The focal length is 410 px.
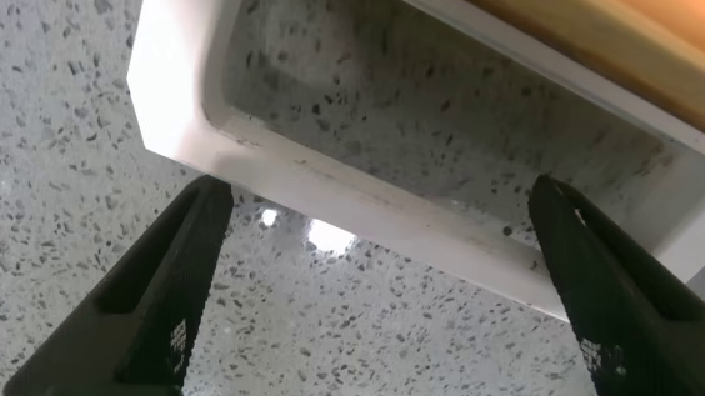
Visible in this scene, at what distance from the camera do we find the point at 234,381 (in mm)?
168

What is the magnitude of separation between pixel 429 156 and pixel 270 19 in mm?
62

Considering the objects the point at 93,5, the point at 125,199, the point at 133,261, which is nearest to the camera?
the point at 133,261

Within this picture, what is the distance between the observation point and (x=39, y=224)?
13.8 centimetres

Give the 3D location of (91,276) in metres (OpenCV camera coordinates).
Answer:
(-0.096, 0.029, 0.146)

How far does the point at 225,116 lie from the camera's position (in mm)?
100

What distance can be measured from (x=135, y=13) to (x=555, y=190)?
0.126 m

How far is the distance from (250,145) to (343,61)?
0.041 m

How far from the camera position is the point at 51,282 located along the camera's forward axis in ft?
0.483

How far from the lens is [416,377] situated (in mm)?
168

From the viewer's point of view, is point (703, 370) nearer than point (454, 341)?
Yes

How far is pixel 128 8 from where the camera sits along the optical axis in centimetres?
11.3

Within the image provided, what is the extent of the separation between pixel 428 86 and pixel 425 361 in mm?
109

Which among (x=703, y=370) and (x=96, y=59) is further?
(x=96, y=59)

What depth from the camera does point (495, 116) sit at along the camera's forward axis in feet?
0.413

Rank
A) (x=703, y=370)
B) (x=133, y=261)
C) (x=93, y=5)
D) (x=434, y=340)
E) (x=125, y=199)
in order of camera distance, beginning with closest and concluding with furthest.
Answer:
(x=703, y=370) → (x=133, y=261) → (x=93, y=5) → (x=125, y=199) → (x=434, y=340)

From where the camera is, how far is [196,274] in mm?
98

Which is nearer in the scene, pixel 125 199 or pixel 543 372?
pixel 125 199

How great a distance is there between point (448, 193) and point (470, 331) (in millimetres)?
61

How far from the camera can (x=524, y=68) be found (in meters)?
0.121

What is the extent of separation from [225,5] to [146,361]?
0.238 feet

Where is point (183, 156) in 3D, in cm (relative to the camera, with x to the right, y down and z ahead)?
(-4.0, -1.0, 9.6)

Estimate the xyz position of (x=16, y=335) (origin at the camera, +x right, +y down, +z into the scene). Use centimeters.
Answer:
(-13.3, 5.5, 15.6)
